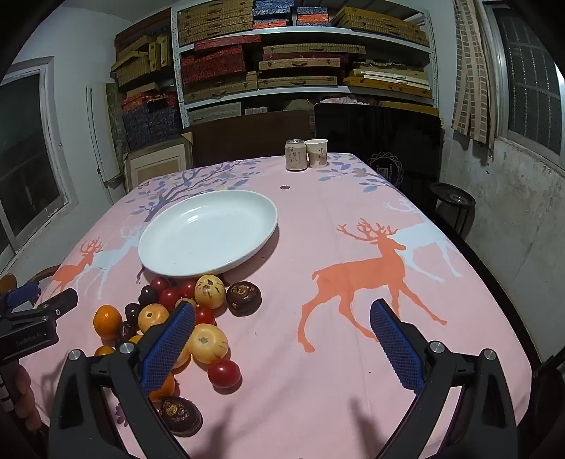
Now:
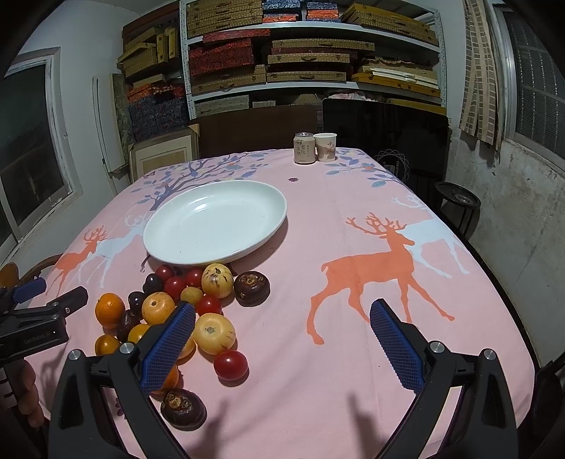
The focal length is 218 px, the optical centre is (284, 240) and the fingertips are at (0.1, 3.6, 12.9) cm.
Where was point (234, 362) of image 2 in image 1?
[227, 371]
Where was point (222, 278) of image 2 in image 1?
[215, 289]
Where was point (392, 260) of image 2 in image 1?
[383, 265]
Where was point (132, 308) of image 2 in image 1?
[129, 320]
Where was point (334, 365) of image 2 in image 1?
[326, 372]
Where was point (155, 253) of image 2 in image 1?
[150, 265]
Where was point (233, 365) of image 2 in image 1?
[227, 373]
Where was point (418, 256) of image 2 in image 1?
[409, 261]
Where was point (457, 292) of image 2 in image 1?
[449, 296]
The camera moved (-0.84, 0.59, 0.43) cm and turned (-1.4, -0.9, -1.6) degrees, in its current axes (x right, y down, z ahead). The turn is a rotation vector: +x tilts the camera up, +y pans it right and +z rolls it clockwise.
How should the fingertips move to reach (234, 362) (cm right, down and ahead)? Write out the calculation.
In image 1: (227, 371)
Lens distortion: too large to triangulate
Depth by eye: about 16.3 cm
Right of the camera: about -4.3 cm
Down from the camera: about 10.5 cm
Offset = (right, down, depth) - fingertips = (-4.3, 10.5, 16.3) - (0.1, 3.6, 12.9) = (-4.4, 6.9, 3.4) cm
Would the fingertips close on that exact spot? no
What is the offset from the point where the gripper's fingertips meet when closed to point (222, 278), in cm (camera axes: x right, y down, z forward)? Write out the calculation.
In image 1: (215, 289)
Lens distortion: small
With the camera's turn undone = (215, 289) rotated by (1.4, 0.9, 1.6) degrees = (218, 281)
Shift in x = 218 - 222 = -4 px, too small to triangulate
Depth by eye: about 23.4 cm
Right of the camera: about -6.8 cm
Down from the camera: about 4.2 cm
Offset = (right, down, depth) - fingertips = (-6.8, 4.2, 23.4) - (0.1, 3.6, 12.9) = (-6.9, 0.6, 10.5) cm
Would the fingertips close on that exact spot? no
